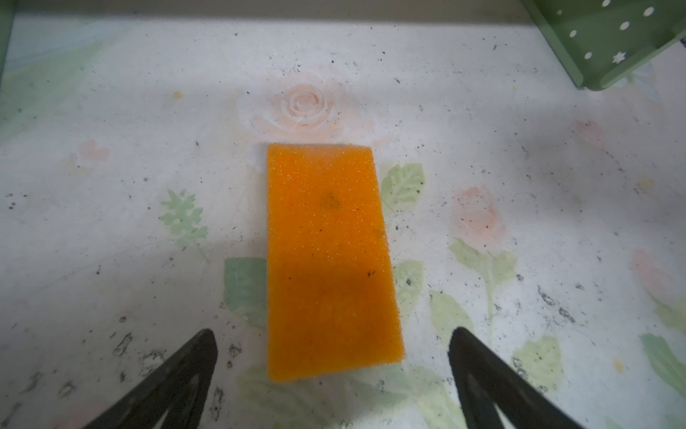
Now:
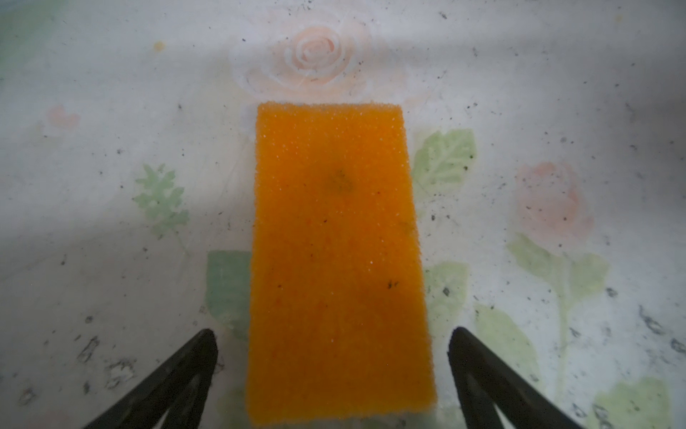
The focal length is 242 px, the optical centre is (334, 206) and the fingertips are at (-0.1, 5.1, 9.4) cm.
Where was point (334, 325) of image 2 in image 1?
[331, 305]
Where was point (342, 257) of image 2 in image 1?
[334, 256]
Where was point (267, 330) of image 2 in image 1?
[281, 311]
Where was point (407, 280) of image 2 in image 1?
[381, 270]
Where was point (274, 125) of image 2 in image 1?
[280, 160]
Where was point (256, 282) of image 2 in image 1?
[272, 276]
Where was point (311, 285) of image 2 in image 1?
[313, 276]
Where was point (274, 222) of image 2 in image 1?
[284, 231]
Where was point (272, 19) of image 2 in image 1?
[270, 77]
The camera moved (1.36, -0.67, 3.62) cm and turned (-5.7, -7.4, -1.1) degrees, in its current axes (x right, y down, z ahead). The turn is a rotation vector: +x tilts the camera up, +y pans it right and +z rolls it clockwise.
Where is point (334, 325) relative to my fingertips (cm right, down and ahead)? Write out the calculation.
Same point in image 1: (331, 305)
Lens distortion: small
Without the rotation = (331, 305) rotated by (5.7, 7.4, 1.1) degrees = (360, 279)
Disparity in y = 279 - 325 = -46 px
Pixels from centre = 279 - 206 = 73 px
Depth = (focal length · move down - pixels from centre · move ahead) / disparity = (242 · (-0.67) - 73 · 3.62) / (-46) = (-162.14 - 264.26) / (-46) = -426.4 / (-46) = 9.3 cm
Right of the camera ≈ 0.0 cm
Down from the camera ≈ 4.3 cm
Offset = (right, down, depth) - fingertips = (0.0, 4.3, 9.3) - (-0.1, 5.1, 9.4) = (0.1, -0.8, -0.1) cm
Between the fingers? yes
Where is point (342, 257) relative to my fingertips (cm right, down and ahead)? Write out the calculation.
Same point in image 1: (334, 256)
Lens distortion: small
Without the rotation = (334, 256) rotated by (5.7, 7.4, 1.1) degrees = (364, 232)
Disparity in y = 232 - 257 = -25 px
Pixels from centre = 232 - 206 = 26 px
Depth = (focal length · move down - pixels from centre · move ahead) / disparity = (242 · (-0.67) - 26 · 3.62) / (-25) = (-162.14 - 94.12) / (-25) = -256.26 / (-25) = 10.3 cm
Right of the camera ≈ 0.3 cm
Down from the camera ≈ 2.0 cm
Offset = (right, down, depth) - fingertips = (0.3, 2.0, 10.3) - (-0.1, 5.1, 9.4) = (0.4, -3.1, 0.9) cm
Between the fingers? no
